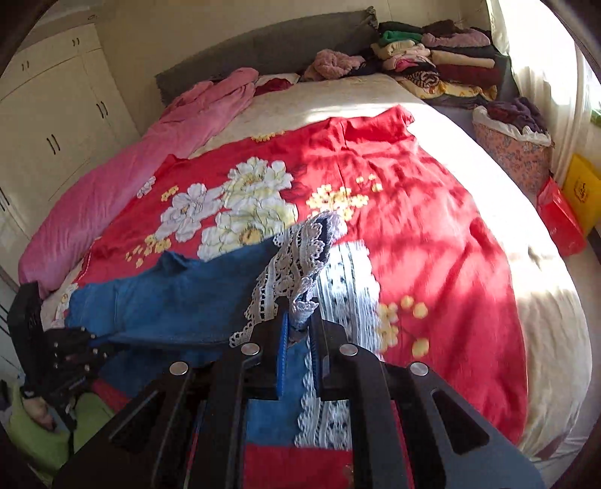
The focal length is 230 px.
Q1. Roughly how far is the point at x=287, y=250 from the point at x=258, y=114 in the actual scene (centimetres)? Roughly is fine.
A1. 99 centimetres

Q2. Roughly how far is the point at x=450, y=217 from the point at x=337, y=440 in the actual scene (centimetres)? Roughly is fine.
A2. 28 centimetres

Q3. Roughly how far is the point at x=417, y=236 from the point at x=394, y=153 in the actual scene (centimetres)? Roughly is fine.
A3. 22 centimetres

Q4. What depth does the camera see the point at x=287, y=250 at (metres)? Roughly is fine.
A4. 0.15 metres

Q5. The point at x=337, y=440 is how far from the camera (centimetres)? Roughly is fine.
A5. 13 centimetres

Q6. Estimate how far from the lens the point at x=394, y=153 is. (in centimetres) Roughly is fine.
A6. 38 centimetres

